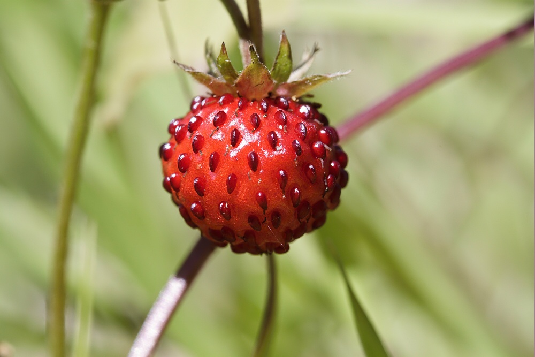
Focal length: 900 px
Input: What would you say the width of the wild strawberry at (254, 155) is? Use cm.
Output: Close to 1.2 cm.
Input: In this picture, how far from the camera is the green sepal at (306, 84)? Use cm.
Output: About 6.2 cm from the camera.
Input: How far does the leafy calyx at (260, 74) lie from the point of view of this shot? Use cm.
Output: Close to 6.0 cm.
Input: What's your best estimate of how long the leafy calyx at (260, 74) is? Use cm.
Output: About 1.2 cm.
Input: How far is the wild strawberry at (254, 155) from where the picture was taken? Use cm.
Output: That's 5.9 cm.
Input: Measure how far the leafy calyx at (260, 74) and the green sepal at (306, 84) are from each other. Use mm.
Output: Somewhere around 4 mm.
